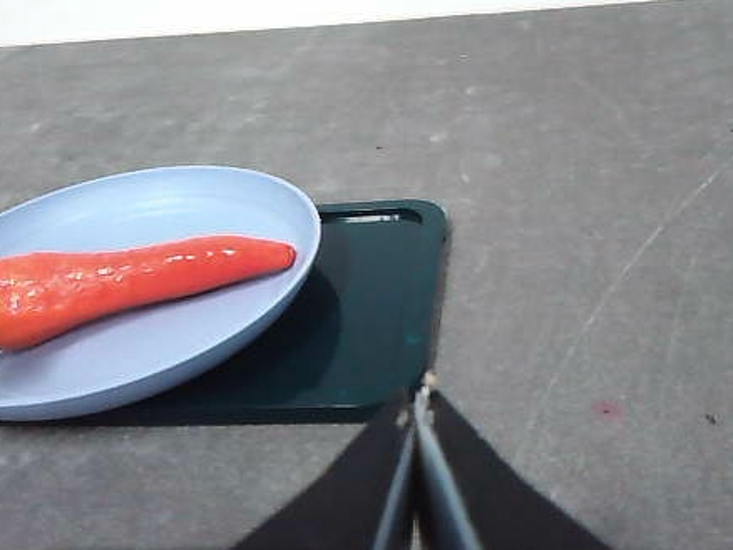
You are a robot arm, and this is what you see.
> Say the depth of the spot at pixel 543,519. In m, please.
0.085 m
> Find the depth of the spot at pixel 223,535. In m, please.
0.262 m
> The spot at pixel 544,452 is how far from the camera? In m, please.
0.271 m
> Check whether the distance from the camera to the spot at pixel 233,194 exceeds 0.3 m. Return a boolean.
true
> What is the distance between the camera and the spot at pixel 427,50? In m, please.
0.660 m
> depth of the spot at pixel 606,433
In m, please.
0.273 m
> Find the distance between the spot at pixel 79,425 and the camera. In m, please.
0.318 m
